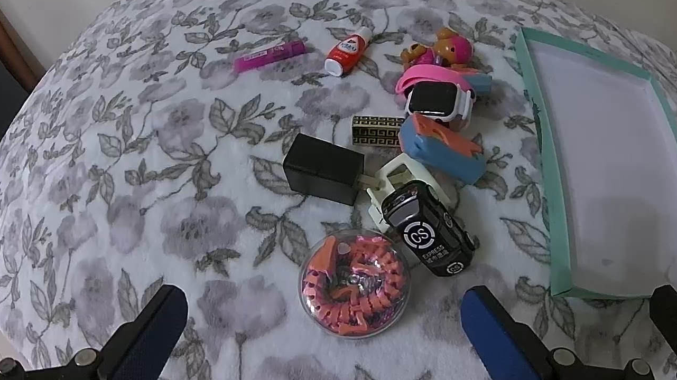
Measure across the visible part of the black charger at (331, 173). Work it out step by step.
Actual size ≈ 5.5 cm
Edge pixels: (284, 158), (360, 183)
Size in pixels = sqrt((360 - 284)^2 + (183 - 158)^2) = 80 px
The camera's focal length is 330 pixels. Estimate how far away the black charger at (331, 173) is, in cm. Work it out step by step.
Depth = focal length * actual size / size in pixels = 330 * 5.5 / 80 = 22.7 cm
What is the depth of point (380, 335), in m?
0.200
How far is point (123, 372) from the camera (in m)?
0.063
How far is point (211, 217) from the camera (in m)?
0.258
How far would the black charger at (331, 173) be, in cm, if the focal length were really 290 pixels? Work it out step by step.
Depth = focal length * actual size / size in pixels = 290 * 5.5 / 80 = 19.9 cm
